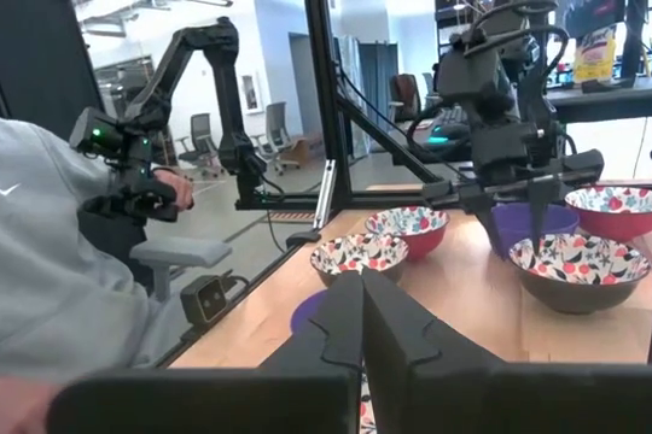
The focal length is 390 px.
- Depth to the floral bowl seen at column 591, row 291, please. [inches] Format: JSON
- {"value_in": 14.0}
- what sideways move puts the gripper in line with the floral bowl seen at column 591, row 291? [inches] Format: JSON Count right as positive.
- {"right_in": 9.1}
